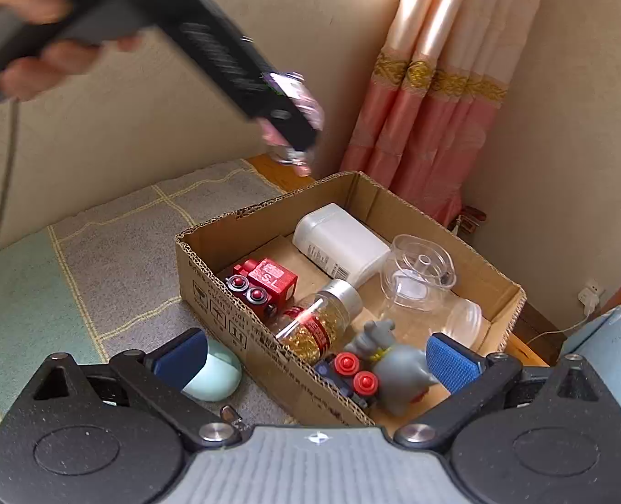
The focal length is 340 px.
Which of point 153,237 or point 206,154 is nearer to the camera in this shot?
point 153,237

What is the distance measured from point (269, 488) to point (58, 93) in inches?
15.38

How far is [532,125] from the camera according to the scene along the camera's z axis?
93.4 cm

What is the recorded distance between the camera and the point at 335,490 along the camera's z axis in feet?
0.14

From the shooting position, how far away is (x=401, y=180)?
72.5 centimetres

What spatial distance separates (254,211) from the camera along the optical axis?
0.32 metres

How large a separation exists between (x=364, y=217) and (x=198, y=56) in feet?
1.18

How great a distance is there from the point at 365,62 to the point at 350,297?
0.53 meters

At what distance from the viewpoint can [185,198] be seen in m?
0.41

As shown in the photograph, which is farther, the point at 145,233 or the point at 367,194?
the point at 367,194

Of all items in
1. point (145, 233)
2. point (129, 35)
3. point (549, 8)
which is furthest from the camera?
point (549, 8)

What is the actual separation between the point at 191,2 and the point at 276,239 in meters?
0.30

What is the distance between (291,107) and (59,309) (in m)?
0.29

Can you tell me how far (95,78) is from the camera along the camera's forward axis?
280mm

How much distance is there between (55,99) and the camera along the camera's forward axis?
0.26 m

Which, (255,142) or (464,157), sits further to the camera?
(464,157)

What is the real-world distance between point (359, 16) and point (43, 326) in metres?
0.65

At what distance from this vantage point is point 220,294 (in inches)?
9.27

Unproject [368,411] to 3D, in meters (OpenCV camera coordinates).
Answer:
(0.045, 0.125, 0.246)

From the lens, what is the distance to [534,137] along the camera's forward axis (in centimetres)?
94.7

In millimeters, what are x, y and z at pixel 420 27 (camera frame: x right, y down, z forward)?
(188, -392, 478)

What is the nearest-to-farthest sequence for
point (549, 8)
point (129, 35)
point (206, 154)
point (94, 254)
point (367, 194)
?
point (129, 35)
point (94, 254)
point (367, 194)
point (206, 154)
point (549, 8)

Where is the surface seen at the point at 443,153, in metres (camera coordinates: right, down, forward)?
(0.343, -0.257, 0.815)
